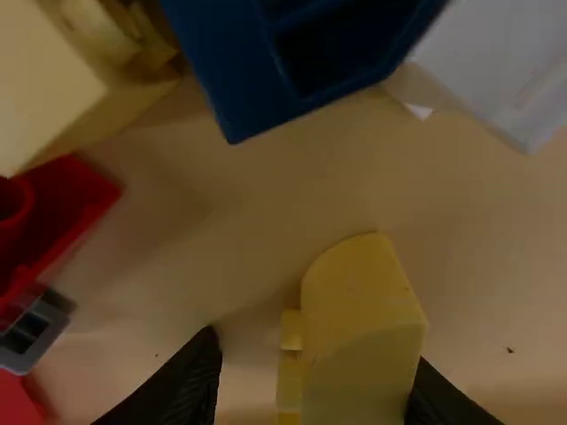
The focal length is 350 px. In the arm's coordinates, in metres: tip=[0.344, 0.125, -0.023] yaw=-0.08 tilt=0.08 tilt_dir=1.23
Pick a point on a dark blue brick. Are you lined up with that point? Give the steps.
Dark blue brick: pixel (311, 63)
Spot straight below the gripper: (292, 341)
Gap right in the image ≈ 0.002 m
Gap up in the image ≈ 0.068 m
Image right, in the arm's axes = (cos(yaw), sin(yaw)) = (cos(-0.08), sin(-0.08)) = (0.997, -0.080)
Image up, in the arm's axes = (-sin(yaw), cos(yaw)) = (0.080, 0.997)
Move = gap right × image right + gap up × image up = 0.002 × (0.997, -0.080) + 0.068 × (0.080, 0.997) = (0.007, 0.068) m
New position = tip + move = (0.344, 0.125) + (0.007, 0.068) = (0.351, 0.193) m
Distance to move = √(0.007² + 0.068²) = 0.068 m
Lined up (within 0.02 m)? 0.068 ≥ 0.02, so no
